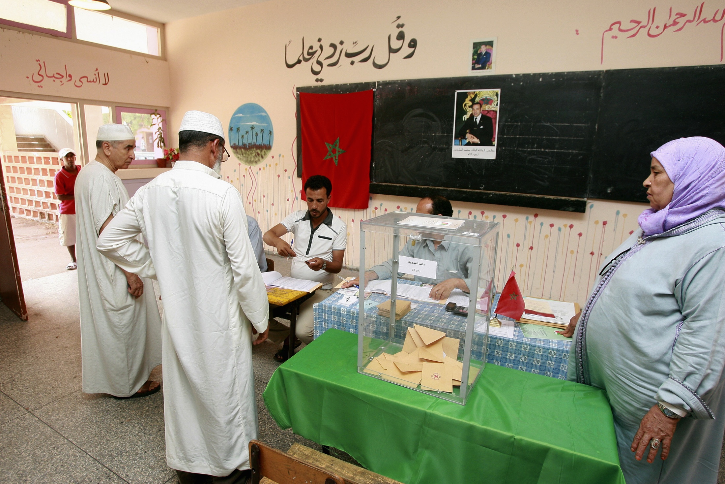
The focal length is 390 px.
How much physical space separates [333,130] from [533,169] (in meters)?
2.26

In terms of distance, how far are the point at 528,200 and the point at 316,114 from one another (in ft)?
8.56

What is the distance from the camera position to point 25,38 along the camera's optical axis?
4.55m

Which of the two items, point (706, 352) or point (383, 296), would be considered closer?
point (706, 352)

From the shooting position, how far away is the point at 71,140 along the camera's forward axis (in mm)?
6523

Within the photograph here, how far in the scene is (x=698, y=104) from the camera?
299 cm

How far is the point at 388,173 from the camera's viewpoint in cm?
436

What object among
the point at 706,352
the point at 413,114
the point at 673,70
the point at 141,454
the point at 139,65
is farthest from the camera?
the point at 139,65

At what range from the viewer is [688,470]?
1367 mm

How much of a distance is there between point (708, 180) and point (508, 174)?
2.60m

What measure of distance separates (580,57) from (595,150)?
788mm

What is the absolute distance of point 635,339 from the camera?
4.13 ft

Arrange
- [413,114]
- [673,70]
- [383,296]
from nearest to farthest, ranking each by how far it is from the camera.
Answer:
[383,296] → [673,70] → [413,114]

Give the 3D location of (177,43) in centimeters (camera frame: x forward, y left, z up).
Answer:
(584, 275, 295)

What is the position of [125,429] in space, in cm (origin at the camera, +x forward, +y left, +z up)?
(214, 129, -102)

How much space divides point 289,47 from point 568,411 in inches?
193

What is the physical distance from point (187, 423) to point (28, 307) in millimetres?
3249

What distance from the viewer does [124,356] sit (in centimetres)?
229

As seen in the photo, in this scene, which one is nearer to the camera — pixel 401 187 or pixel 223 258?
pixel 223 258

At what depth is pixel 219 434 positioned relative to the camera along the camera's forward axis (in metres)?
1.60

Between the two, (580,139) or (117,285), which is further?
(580,139)

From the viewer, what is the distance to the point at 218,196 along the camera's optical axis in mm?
1460

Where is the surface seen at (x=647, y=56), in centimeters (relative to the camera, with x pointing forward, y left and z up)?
(311, -226, 147)
